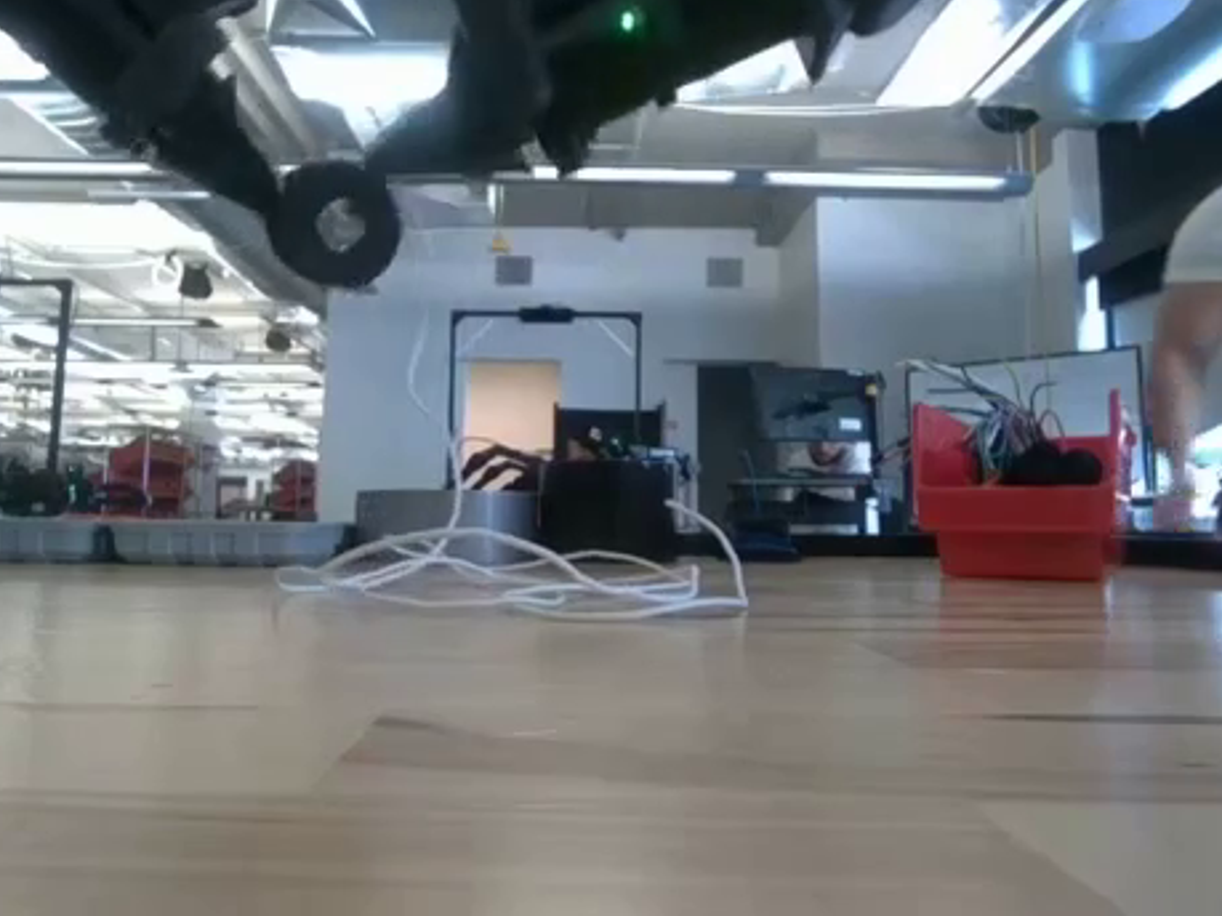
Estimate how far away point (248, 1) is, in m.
0.472
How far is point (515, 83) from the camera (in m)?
0.314
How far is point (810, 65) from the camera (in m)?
0.386
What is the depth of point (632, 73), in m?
0.376
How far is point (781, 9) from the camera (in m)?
0.366
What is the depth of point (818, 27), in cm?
36.2
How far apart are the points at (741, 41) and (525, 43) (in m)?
0.115
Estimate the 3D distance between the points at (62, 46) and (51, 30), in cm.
0.7
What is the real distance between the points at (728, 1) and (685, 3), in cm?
1.8
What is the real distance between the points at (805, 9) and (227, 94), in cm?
28.0
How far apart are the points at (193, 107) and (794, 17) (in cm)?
28.5
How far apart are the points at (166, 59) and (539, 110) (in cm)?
16.5
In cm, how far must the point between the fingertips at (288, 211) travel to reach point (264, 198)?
1.7
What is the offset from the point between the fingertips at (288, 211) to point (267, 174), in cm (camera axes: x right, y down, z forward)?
-0.6, -1.5, -1.9
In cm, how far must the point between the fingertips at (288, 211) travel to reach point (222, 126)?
5.6
